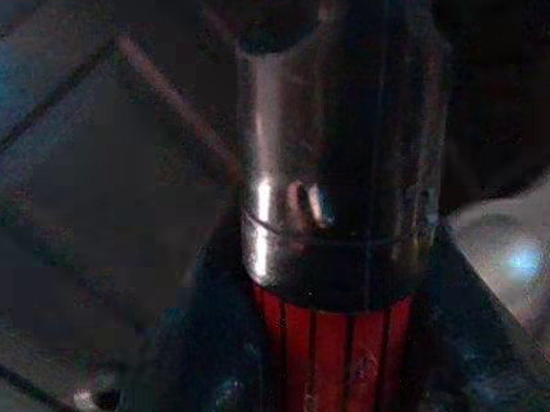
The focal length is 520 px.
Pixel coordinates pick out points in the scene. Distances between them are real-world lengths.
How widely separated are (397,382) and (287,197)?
0.031m

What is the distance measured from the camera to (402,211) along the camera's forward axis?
0.058m

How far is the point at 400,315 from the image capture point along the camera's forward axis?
0.064 metres

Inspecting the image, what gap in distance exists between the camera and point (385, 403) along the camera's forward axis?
0.229ft

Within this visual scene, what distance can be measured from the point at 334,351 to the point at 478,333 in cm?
1.8

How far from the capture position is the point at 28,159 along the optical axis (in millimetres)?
573

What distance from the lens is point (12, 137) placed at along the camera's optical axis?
0.563 metres

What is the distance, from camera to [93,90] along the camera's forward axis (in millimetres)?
608

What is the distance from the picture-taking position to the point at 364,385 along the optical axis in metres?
0.067

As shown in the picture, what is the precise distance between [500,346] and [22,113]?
1.974ft

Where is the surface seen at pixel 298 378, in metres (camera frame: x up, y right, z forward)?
(-0.022, 0.003, 0.068)

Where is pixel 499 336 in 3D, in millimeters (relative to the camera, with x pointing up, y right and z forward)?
(-16, 27, 63)

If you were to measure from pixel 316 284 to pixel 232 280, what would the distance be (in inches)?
0.52

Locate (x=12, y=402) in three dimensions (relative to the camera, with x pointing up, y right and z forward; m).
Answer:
(-0.218, -0.291, 0.578)

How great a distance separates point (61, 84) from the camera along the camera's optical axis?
0.589 metres

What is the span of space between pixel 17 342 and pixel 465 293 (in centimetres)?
61.4

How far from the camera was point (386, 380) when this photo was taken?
6.8cm
